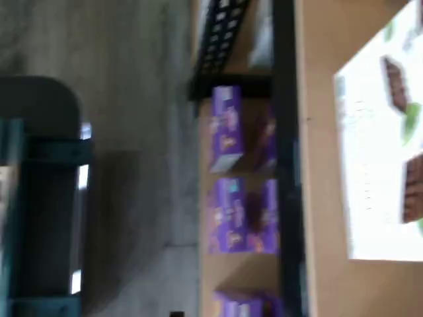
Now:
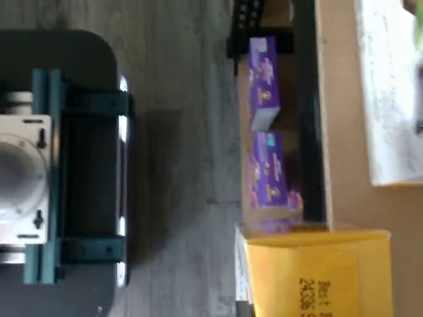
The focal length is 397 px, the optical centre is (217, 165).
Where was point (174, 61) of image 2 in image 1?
[133, 102]
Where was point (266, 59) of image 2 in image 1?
[230, 107]
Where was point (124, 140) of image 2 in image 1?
[83, 190]
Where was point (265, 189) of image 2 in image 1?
[226, 236]
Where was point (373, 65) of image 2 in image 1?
[355, 148]
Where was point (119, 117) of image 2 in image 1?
[80, 167]
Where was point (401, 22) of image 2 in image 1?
[388, 117]
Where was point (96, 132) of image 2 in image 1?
[54, 179]
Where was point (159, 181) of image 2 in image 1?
[115, 225]
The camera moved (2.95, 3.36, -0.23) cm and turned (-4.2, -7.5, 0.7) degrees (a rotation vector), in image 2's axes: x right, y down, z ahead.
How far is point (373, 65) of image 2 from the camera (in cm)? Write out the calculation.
Same point in image 1: (355, 148)
Lens distortion: small
Corrected for the turn = (355, 148) rotated by (4.2, 7.5, -0.7) degrees = (417, 115)
Shift in y = 115 − 65 = 50 px
Pixels from centre = 115 − 165 = -50 px
Depth = (focal length × move down − pixels from centre × move ahead) ÷ shift = (397 × 3.36 − (-50) × (-0.23)) ÷ 50 = (1333.92 − 11.5) ÷ 50 = 1322.42 ÷ 50 = 26.4 cm
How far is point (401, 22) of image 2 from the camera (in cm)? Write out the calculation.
Same point in image 1: (388, 117)
Lens distortion: small
Corrected for the turn = (388, 117) rotated by (4.2, 7.5, -0.7) degrees = (456, 80)
Shift in y = 80 − 22 = 58 px
Pixels from centre = 80 − 165 = -85 px
Depth = (focal length × move down − pixels from centre × move ahead) ÷ shift = (397 × 3.36 − (-85) × (-0.23)) ÷ 58 = (1333.92 − 19.55) ÷ 58 = 1314.37 ÷ 58 = 22.7 cm
